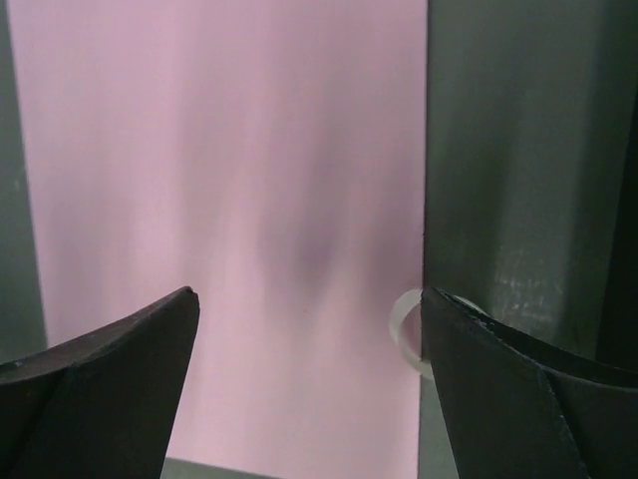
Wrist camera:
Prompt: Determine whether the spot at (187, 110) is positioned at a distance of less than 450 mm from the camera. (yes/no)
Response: yes

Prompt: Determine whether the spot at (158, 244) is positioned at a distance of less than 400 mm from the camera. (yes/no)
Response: yes

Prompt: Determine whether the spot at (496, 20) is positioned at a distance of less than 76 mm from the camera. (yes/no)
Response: no

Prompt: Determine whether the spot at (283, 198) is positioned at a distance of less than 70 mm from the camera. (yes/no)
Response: no

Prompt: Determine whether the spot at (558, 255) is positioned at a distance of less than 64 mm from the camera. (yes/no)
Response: no

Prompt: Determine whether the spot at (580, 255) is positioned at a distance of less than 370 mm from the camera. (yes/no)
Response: yes

